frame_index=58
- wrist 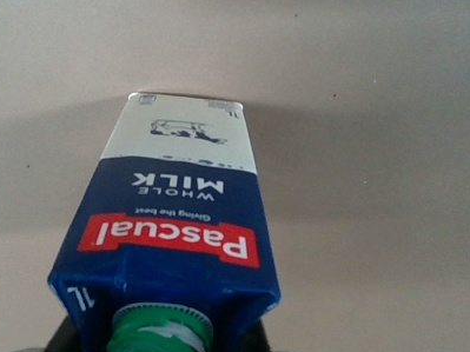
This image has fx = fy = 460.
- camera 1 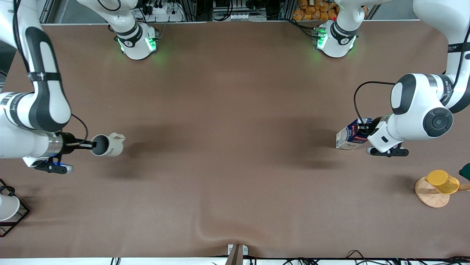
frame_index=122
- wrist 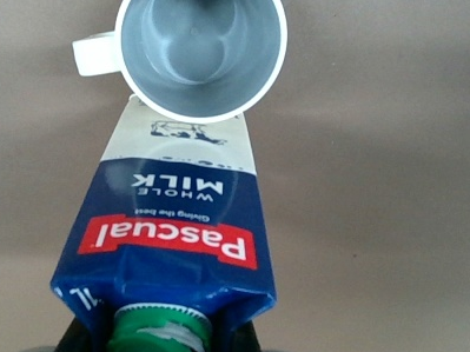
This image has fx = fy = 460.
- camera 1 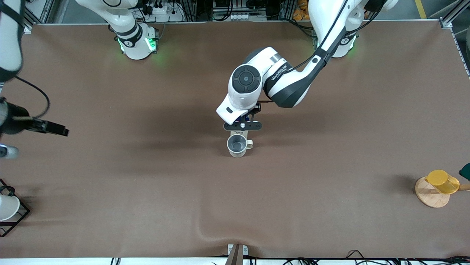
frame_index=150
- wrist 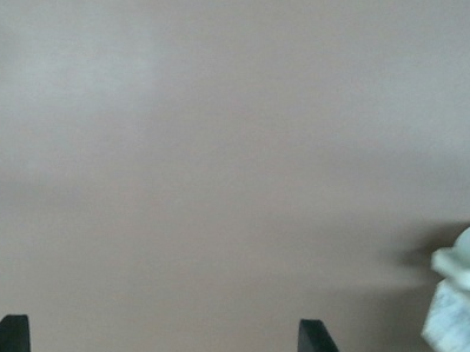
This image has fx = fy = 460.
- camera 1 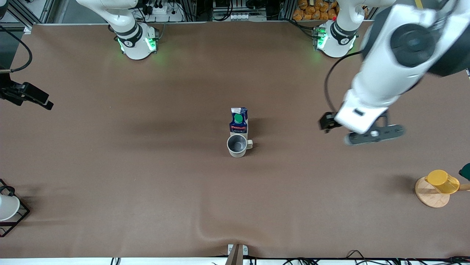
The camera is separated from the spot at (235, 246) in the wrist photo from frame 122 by 6.1 inches.
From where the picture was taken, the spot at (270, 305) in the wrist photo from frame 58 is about 5.5 inches away.
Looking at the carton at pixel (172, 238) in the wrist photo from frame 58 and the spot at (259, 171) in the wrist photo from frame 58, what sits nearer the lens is the carton at pixel (172, 238) in the wrist photo from frame 58.
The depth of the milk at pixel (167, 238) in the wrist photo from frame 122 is 6.0 inches.
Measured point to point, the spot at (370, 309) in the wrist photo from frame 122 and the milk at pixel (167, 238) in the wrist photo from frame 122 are 12.0 inches apart.
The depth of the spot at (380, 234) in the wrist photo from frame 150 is 22.0 inches.
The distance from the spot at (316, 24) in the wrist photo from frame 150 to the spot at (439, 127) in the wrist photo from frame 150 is 7.2 inches.
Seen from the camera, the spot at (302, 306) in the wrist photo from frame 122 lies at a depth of 15.6 inches.
